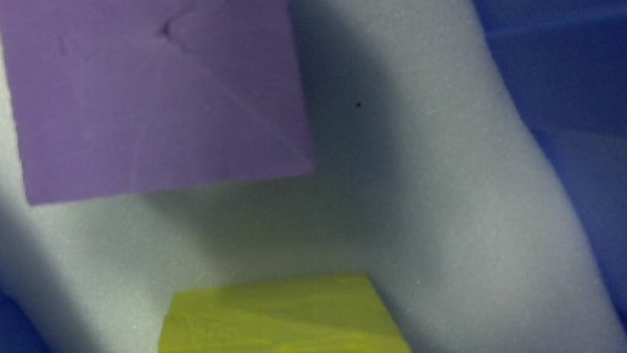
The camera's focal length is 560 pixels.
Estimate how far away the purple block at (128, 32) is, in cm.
10.6
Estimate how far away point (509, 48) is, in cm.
15.7
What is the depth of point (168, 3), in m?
0.106
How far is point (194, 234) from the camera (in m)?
0.176
